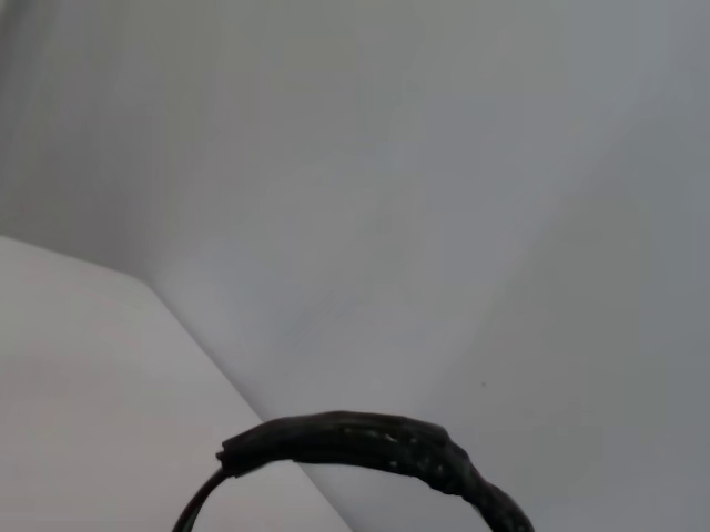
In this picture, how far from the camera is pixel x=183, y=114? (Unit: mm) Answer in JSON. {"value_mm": 831}
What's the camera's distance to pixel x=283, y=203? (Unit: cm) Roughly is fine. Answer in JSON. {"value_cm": 69}
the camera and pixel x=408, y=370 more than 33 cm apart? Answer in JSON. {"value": true}
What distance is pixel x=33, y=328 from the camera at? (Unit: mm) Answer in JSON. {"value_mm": 542}
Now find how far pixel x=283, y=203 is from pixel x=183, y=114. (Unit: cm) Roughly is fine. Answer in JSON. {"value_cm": 23}
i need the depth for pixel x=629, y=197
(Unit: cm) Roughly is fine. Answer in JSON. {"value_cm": 47}
